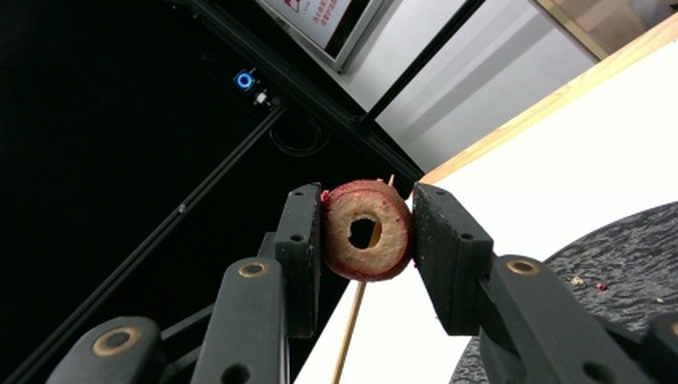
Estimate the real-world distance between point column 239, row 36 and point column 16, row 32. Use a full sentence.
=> As the crow flies, point column 239, row 36 to point column 16, row 32 is 69 cm.
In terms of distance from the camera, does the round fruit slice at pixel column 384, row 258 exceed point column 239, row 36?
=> No
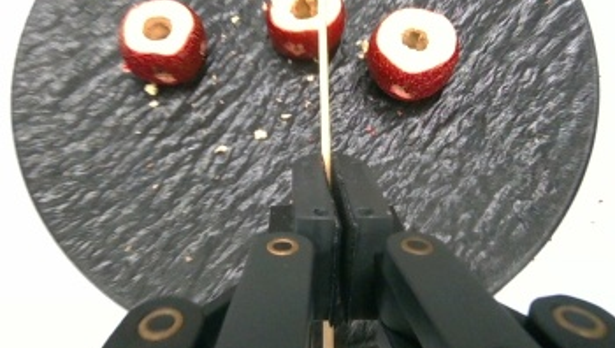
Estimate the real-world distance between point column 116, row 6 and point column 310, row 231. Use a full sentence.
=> As the crow flies, point column 116, row 6 to point column 310, row 231 is 13 cm.
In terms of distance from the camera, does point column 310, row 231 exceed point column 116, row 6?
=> No
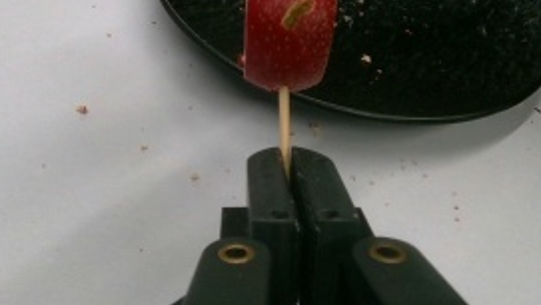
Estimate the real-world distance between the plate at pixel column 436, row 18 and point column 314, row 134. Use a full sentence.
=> As the crow flies, the plate at pixel column 436, row 18 to point column 314, row 134 is 10 cm.
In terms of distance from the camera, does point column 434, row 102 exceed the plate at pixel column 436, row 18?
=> No
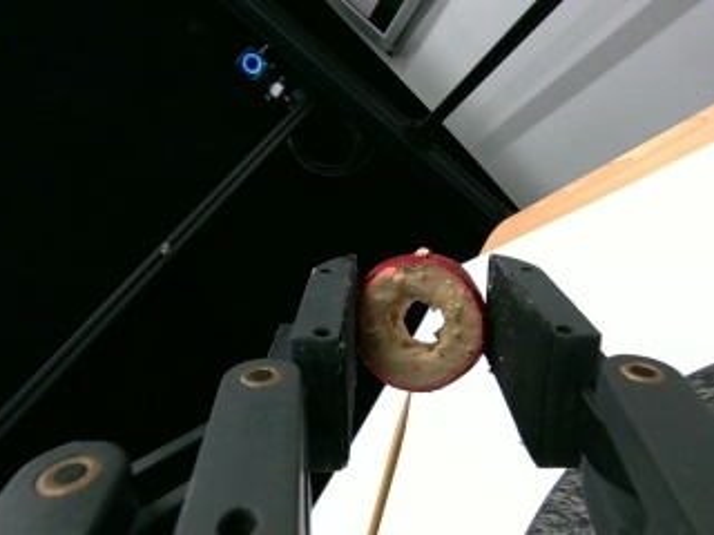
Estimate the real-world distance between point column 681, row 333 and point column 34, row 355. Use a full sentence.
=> As the crow flies, point column 681, row 333 to point column 34, row 355 is 121 cm.
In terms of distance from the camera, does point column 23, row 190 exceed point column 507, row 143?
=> No
